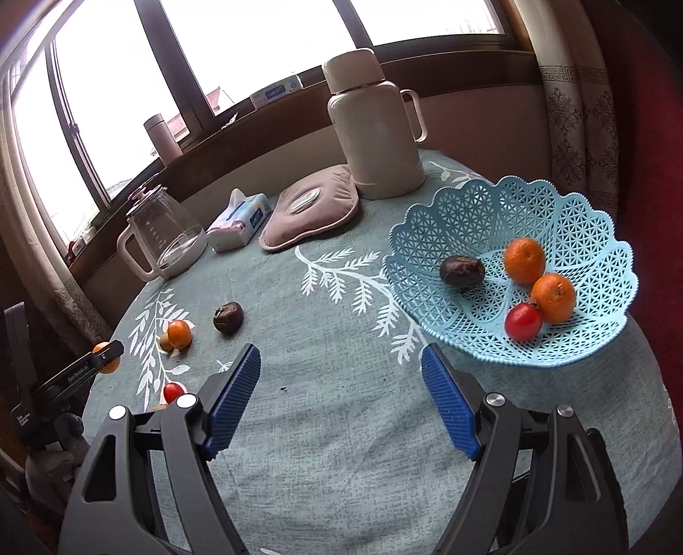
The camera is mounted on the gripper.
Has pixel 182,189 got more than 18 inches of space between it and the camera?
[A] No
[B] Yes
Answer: [B] Yes
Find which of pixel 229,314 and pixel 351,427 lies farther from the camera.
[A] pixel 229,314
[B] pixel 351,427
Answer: [A] pixel 229,314
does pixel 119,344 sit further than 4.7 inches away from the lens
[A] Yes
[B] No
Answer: [A] Yes
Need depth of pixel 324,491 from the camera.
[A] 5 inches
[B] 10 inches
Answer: [A] 5 inches
